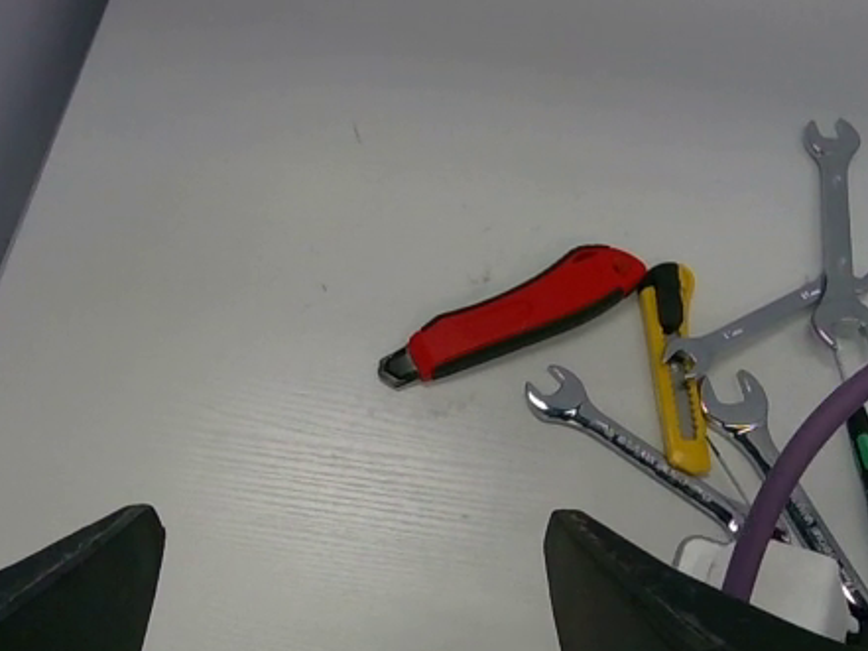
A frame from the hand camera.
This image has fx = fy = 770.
Which way should a virtual pan shift the view, left or right, so that the yellow cutter located at (666, 295) drifts toward the edge? -> Left
Which way, left or right, should a helper shove the yellow cutter located at (666, 295), as seen by the camera, so the gap between it and the gripper grows? -> Right
Viewed in portrait after a clockwise quarter-turn, does the red-handled cutter located at (591, 278) lie toward the bottom or top? -> Bottom
To get the red-handled cutter located at (591, 278) out of the picture by the shortest sideways route, do I slide it right or left? -> Right
